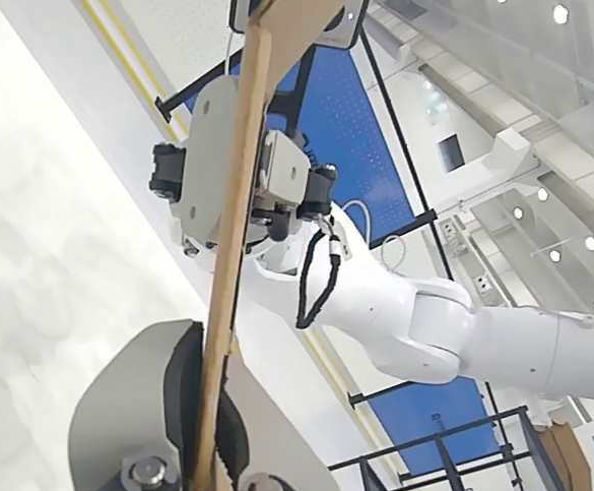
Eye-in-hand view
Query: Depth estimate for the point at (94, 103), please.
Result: Somewhere near 2.20 m.
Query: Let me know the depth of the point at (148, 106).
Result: I'd say 2.85 m.
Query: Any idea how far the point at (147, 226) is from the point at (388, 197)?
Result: Approximately 2.74 m.
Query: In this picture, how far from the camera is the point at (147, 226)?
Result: It's about 0.63 m away.
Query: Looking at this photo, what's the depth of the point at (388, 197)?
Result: Estimated at 3.26 m.
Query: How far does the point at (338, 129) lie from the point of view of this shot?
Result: The depth is 3.04 m.
